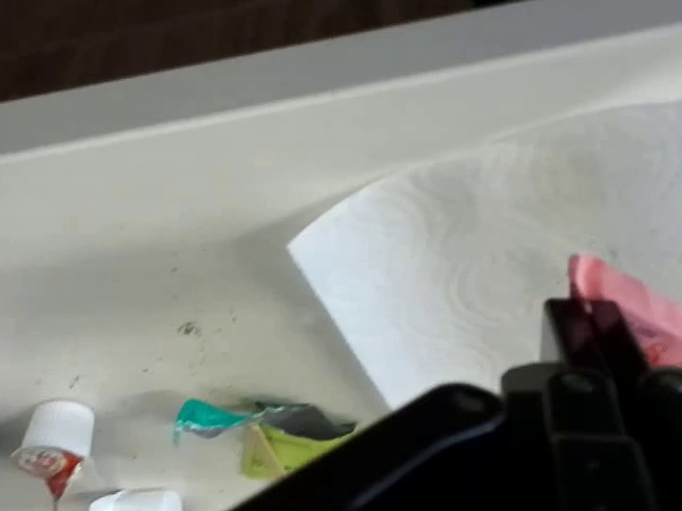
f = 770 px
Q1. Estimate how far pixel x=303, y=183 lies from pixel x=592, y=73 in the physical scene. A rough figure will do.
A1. 115 mm

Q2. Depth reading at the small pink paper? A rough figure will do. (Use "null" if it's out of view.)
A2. 161 mm

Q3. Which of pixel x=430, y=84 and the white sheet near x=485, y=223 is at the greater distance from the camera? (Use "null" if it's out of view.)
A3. the white sheet near x=485, y=223

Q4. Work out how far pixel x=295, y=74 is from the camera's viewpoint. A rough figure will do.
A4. 289 mm

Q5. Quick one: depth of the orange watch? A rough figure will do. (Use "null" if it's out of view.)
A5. null

